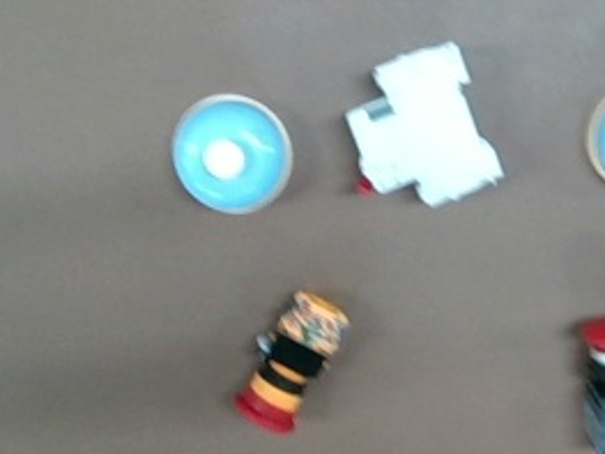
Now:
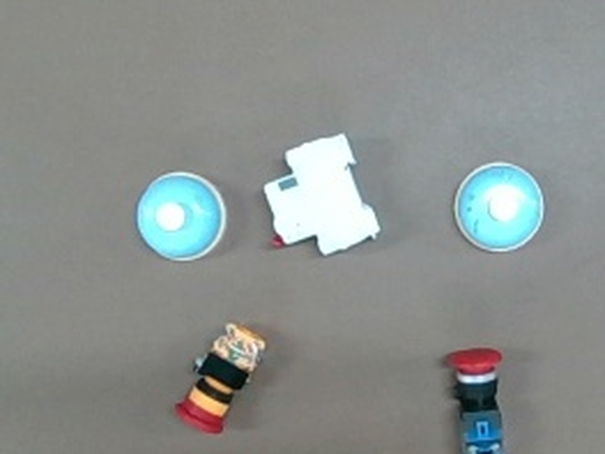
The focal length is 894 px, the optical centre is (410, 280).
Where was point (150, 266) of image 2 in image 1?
[193, 220]
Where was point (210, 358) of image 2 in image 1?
[279, 340]
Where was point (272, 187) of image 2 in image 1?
[358, 116]
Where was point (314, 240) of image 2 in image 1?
[413, 187]
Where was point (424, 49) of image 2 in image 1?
out of view
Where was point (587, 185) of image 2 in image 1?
out of view
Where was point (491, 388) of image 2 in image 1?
out of view
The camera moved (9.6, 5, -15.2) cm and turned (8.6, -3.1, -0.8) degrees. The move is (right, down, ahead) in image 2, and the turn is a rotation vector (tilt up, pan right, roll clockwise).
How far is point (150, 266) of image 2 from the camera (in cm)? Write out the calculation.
Match in image 1: (193, 220)
Lens distortion: small
Corrected for the turn = (193, 220) rotated by (-8.6, 3.1, 0.8) degrees = (243, 352)
Shift in x = 243 − 150 = 93 px
Pixels from centre = 243 − 410 = -167 px
Depth = (focal length × move right − pixels from centre × move ahead) ÷ shift = (894 × 9.6 − (-167) × (-15.2)) ÷ 93 = (8582.4 − 2538.4) ÷ 93 = 6044 ÷ 93 = 65.0 cm
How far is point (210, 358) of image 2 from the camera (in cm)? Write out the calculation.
Match in image 1: (279, 340)
Lens distortion: small
Corrected for the turn = (279, 340) rotated by (-8.6, 3.1, 0.8) degrees = (324, 475)
Shift in y = 475 − 358 = 117 px
Pixels from centre = 475 − 280 = 195 px
Depth = (focal length × move down − pixels from centre × move ahead) ÷ shift = (894 × 5 − 195 × (-15.2)) ÷ 117 = (4470 − (-2964)) ÷ 117 = 7434 ÷ 117 = 63.5 cm
